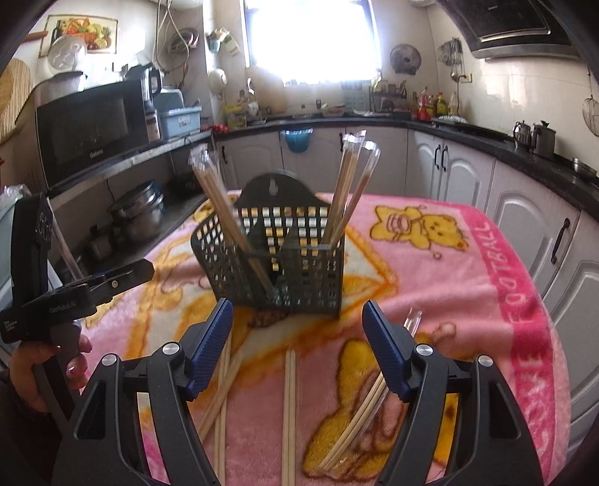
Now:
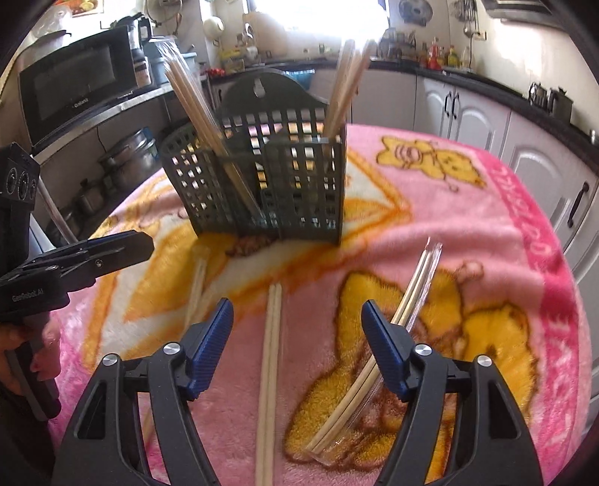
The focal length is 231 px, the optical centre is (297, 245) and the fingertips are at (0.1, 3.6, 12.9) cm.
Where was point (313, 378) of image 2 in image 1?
[321, 418]
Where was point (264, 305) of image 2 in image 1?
[282, 366]
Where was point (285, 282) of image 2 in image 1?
[297, 349]
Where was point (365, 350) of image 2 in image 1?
[359, 395]
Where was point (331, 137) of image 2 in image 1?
[333, 243]
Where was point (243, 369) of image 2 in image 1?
[269, 414]
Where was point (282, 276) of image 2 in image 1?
[295, 344]
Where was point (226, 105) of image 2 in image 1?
[244, 198]
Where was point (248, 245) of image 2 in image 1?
[265, 318]
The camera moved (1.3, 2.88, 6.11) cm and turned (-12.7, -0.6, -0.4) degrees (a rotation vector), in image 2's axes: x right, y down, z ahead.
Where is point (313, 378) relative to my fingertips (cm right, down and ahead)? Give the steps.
Match in image 1: (321, 418)
Lens distortion: too large to triangulate
Depth ≈ 13.9 cm
Right of the camera ≈ 1.1 cm
Down from the camera ≈ 9.1 cm
From the fingertips = (right, down, depth) − fingertips = (1.1, 9.1, 13.9) − (0.1, 3.6, 12.9) = (1.0, 5.5, 1.0) cm
Between the fingers? no
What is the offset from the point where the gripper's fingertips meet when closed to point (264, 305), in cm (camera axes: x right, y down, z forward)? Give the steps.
Match in image 1: (282, 366)
Lens distortion: significant, but it mostly cancels in the depth
With the camera's turn undone = (282, 366) rotated by (12.7, 0.6, 0.4) degrees = (285, 307)
Shift in x = 285 − 264 = 21 px
Pixels from centre = 285 − 297 = -12 px
Depth = (focal length × move right − pixels from centre × move ahead) ÷ shift = (231 × 1.3 − (-12) × 6.11) ÷ 21 = (300.3 − (-73.32)) ÷ 21 = 373.62 ÷ 21 = 17.8 cm
Right of the camera ≈ -2.6 cm
Down from the camera ≈ 4.8 cm
From the fingertips = (right, down, depth) − fingertips = (-2.6, 4.8, 17.8) − (0.1, 3.6, 12.9) = (-2.7, 1.2, 4.9) cm
Between the fingers? no
